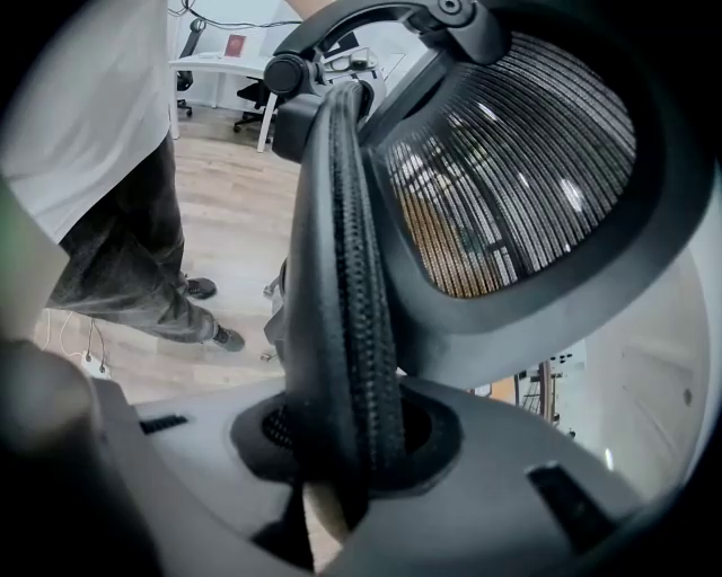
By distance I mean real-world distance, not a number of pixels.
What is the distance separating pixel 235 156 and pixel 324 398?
1.987 metres

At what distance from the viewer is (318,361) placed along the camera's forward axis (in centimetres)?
6.7

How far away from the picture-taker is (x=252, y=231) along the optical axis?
1.057m

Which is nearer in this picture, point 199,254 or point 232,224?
point 199,254

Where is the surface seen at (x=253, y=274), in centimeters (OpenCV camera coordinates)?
(-65.1, -8.1, 97.7)

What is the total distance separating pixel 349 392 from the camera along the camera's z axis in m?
0.065

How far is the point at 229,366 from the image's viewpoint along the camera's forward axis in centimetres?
73.7

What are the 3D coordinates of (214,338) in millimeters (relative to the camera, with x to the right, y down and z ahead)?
(-674, 245, 655)

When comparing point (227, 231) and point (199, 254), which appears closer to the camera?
point (199, 254)

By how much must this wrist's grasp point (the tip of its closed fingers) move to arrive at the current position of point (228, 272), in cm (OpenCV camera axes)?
(-77.3, -14.5, 78.8)

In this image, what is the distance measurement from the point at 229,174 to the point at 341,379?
1752 millimetres

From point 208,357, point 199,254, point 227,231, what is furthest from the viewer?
point 227,231

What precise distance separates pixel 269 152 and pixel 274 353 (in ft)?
6.106

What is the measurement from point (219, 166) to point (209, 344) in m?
1.428

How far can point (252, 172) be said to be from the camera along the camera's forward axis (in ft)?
3.897

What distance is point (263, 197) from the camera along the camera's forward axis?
118.1 centimetres

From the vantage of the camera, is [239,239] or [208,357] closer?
[208,357]

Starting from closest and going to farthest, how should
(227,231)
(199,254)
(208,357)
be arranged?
(208,357), (199,254), (227,231)

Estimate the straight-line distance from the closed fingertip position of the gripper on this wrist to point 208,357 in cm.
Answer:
102.3

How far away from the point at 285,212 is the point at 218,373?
1214 millimetres

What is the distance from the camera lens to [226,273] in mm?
886

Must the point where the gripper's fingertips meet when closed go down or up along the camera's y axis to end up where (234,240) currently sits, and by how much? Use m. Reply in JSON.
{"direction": "up", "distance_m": 0.363}

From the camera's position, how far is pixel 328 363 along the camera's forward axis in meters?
0.067

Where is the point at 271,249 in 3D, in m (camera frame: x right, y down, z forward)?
(-0.591, -0.262, 1.096)

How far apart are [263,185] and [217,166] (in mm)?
472

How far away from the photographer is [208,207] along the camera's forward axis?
91.3cm
